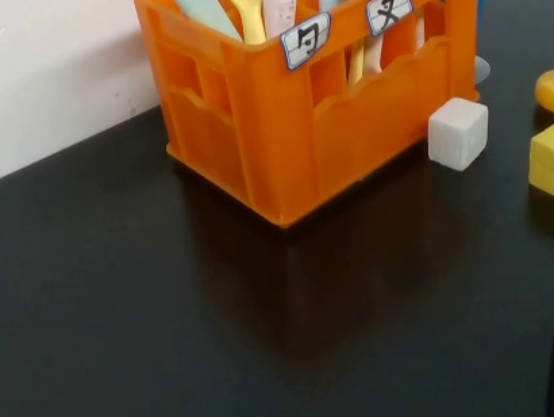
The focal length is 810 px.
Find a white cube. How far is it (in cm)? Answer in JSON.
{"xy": [458, 125], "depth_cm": 53.6}
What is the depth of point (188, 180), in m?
0.580
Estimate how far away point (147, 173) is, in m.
0.593
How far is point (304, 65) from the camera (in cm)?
47.3
